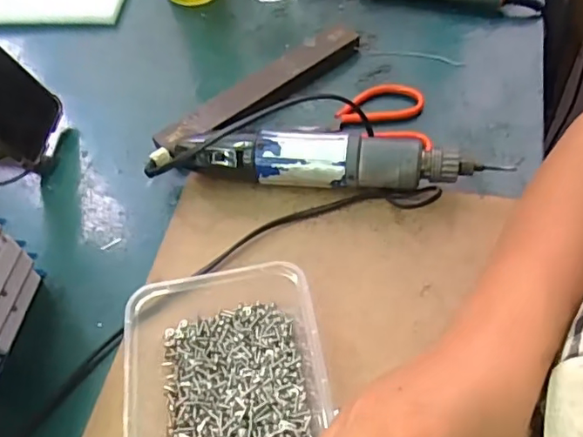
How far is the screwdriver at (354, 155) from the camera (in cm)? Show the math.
Opposite edges: (151, 155), (515, 169)
Physical size parallel to the image plane ≈ 27.7 cm
Size in the image = √((515 - 151)² + (169 - 155)²) = 364 px
Focal length ≈ 550 px
Distance from the camera = focal length · physical size / size in the image = 550 · 27.7 / 364 = 41.9 cm
